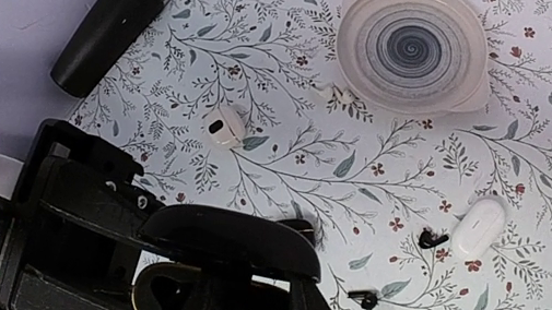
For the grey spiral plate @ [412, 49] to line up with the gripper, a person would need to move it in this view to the left.
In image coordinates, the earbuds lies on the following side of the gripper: right.
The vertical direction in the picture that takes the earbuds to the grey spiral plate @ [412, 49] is up.
